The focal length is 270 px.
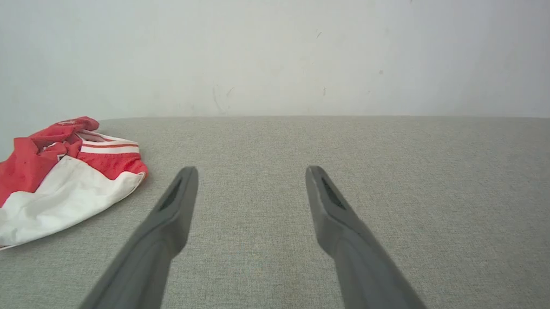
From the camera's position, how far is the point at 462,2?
54.9cm

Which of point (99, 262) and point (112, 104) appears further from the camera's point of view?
point (112, 104)

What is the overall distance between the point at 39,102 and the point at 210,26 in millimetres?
502

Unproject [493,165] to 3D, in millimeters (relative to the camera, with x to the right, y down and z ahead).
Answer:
(297, 15, 364)

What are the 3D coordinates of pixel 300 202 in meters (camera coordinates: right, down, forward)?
(0.028, 0.054, 0.299)

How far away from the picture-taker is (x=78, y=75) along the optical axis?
2.000 ft

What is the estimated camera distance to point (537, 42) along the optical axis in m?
0.594

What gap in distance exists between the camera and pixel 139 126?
476mm

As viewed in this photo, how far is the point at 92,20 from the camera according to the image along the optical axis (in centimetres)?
54.4

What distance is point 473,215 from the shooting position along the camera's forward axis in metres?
0.288

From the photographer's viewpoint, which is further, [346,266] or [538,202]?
[538,202]

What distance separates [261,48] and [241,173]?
36.1cm

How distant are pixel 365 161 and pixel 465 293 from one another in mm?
182

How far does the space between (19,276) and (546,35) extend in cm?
100.3

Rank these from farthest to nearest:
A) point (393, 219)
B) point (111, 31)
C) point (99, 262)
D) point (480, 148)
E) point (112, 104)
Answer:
point (112, 104) → point (111, 31) → point (480, 148) → point (393, 219) → point (99, 262)

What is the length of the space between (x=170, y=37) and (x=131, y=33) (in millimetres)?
88

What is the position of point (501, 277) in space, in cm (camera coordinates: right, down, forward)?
(20.1, 11.0, 23.5)

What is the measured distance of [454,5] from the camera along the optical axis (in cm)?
55.2

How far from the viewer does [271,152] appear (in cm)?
38.0

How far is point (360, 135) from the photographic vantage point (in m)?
0.433

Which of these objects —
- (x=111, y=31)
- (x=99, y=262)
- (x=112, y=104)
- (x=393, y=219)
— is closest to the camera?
(x=99, y=262)

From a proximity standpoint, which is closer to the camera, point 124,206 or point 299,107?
point 124,206

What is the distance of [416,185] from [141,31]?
23.75 inches
